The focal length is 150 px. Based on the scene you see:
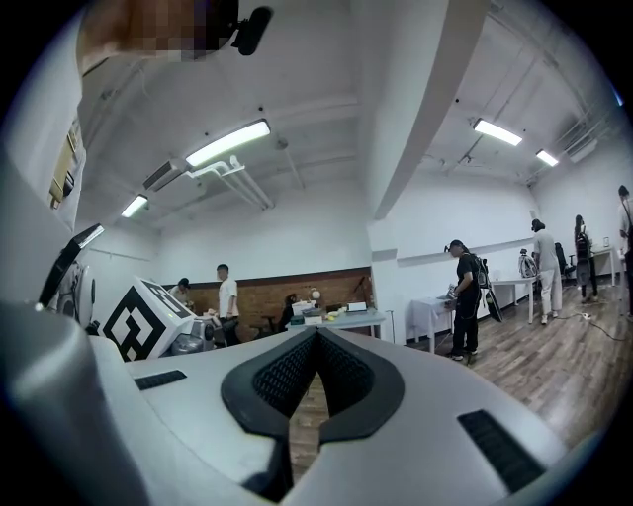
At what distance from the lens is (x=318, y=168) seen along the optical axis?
7.294ft

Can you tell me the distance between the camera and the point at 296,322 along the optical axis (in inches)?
64.44

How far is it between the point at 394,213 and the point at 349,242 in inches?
36.22

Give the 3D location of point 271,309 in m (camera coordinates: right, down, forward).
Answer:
(-0.836, 0.943, 2.377)

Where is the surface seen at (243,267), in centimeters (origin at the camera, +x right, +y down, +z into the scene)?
(-134.0, 22.6, 242.2)

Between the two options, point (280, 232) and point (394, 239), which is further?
point (280, 232)

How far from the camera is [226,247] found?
250.0 cm

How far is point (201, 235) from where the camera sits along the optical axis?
2603 millimetres

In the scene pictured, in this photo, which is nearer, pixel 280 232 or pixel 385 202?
pixel 385 202

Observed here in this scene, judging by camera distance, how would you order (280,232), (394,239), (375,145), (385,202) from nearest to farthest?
(375,145) < (385,202) < (394,239) < (280,232)

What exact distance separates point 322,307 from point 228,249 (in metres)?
1.97

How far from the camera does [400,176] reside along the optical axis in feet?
3.77

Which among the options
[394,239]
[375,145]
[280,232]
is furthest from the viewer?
[280,232]

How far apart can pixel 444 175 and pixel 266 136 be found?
3.29 metres

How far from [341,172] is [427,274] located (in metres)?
2.25

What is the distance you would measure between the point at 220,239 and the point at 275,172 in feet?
5.35

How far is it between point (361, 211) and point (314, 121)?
148.2cm

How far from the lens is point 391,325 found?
1.96 meters

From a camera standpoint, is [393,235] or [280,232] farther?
[280,232]

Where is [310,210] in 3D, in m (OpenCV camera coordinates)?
(-0.180, -0.746, 2.439)

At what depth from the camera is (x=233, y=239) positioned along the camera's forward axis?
250.7 cm

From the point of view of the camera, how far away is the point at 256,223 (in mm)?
2505

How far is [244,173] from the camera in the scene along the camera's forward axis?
165.1cm
